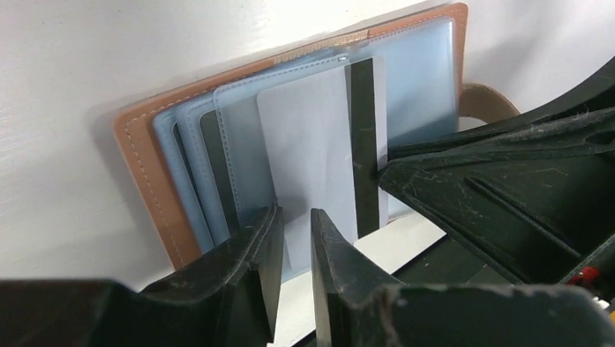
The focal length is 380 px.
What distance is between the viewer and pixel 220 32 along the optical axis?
123mm

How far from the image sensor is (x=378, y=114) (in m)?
0.159

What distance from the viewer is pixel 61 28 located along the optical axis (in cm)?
9.9

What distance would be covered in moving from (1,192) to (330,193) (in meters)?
0.111

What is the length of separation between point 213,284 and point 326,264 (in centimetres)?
2.6

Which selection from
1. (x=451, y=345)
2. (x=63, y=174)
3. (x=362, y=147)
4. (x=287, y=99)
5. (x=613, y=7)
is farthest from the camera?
(x=613, y=7)

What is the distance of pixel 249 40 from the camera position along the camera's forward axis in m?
0.130

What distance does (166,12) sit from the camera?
11.2cm

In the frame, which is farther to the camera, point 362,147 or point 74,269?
point 362,147

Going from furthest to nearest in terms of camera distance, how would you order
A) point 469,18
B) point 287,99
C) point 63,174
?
point 469,18 > point 287,99 > point 63,174

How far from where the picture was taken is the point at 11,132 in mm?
102

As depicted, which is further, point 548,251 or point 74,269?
point 548,251

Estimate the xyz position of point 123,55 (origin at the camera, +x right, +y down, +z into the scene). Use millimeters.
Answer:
(-53, -34, 110)

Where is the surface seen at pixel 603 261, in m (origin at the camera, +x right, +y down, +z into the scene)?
(0.113, 0.033, 0.145)

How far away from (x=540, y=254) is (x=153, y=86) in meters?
0.158

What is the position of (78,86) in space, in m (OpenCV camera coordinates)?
(-0.064, -0.025, 0.107)

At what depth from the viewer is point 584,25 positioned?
268 mm

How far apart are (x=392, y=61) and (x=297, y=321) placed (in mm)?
145

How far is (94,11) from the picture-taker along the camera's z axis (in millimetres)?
102

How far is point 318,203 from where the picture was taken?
16.2cm

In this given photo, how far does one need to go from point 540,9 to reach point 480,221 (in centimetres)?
15.4
